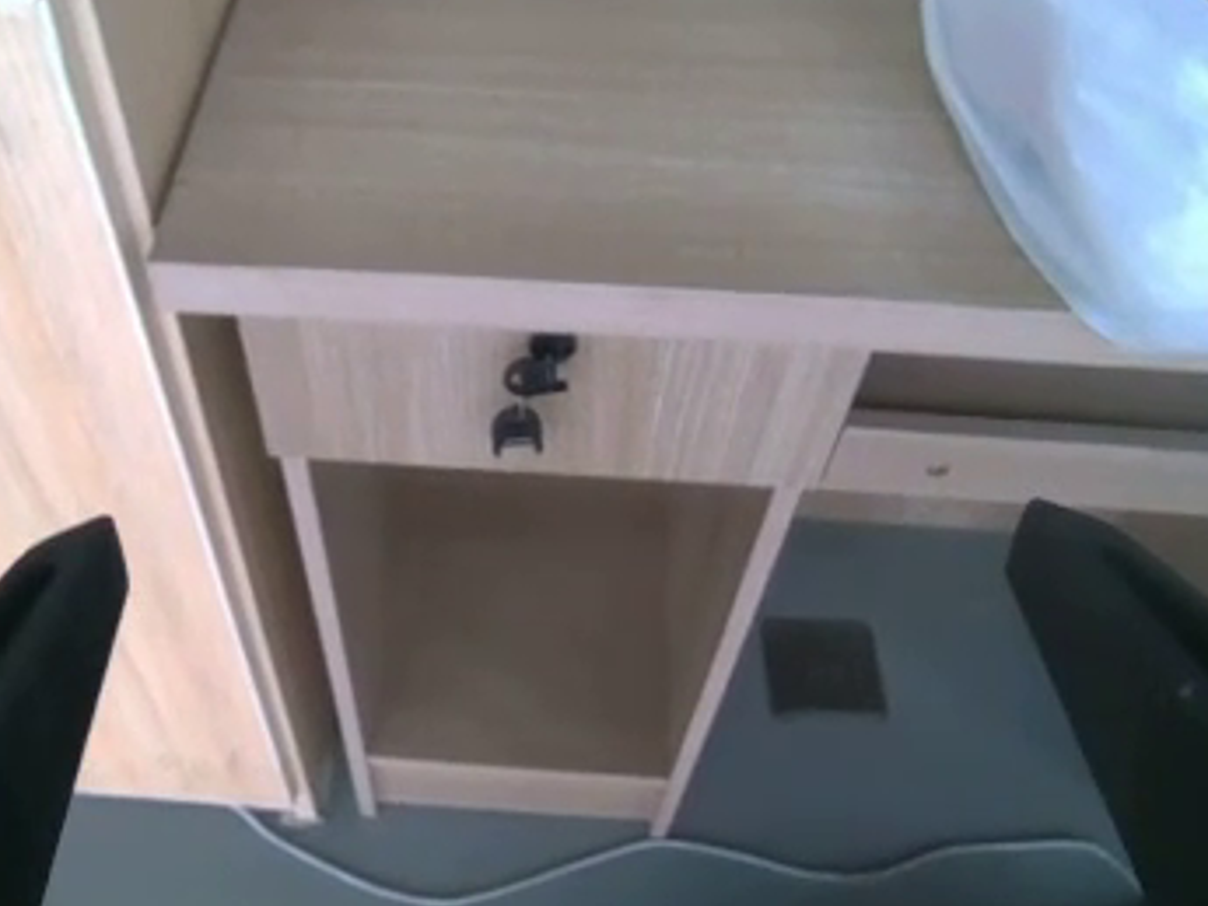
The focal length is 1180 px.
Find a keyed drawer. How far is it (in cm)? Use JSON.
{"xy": [709, 414], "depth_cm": 57.3}
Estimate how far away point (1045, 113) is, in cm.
45.7
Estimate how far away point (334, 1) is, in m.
0.610
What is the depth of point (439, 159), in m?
0.536
